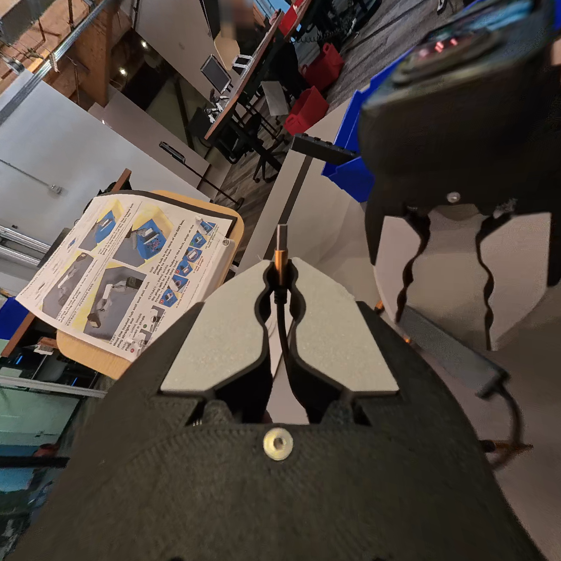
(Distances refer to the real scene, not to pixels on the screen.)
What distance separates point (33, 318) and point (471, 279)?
1787mm

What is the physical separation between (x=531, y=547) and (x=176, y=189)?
17.426 ft

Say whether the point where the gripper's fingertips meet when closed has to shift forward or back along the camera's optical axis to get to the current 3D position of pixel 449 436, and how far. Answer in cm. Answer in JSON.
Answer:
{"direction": "back", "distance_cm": 8.9}

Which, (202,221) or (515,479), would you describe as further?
(202,221)

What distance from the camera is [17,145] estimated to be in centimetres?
330.7

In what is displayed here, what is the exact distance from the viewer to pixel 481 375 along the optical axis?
216 millimetres

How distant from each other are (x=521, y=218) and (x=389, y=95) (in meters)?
0.107

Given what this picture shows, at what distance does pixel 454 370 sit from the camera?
233mm

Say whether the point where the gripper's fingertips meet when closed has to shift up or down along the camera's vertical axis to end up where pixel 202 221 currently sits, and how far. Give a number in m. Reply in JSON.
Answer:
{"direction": "up", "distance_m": 0.102}

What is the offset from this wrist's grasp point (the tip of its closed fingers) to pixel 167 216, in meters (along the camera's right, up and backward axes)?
(-0.218, 0.114, -0.311)

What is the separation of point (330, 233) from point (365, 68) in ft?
9.536

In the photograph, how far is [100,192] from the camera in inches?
65.85

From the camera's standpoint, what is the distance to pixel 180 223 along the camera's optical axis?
0.448m

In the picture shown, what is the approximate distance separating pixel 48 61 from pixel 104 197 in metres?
4.976

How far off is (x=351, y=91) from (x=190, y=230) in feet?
9.247

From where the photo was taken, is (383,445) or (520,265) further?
(520,265)

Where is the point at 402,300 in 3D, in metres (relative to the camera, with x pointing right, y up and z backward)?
(0.096, -0.016, -0.185)

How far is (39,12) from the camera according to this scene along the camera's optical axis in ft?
7.878

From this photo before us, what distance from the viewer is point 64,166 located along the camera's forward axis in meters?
3.601

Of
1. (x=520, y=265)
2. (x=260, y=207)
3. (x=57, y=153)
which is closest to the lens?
(x=520, y=265)

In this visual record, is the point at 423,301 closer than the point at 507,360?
No

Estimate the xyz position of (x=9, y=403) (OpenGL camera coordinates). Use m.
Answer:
(-4.902, -2.225, -4.253)

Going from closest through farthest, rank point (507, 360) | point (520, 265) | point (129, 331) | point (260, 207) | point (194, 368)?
point (194, 368)
point (520, 265)
point (507, 360)
point (129, 331)
point (260, 207)

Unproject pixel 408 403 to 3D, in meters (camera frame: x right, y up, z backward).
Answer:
(0.033, -0.031, -0.060)

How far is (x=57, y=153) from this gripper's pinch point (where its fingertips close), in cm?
516.5

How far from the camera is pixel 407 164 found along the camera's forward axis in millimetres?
72

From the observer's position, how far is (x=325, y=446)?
49 mm
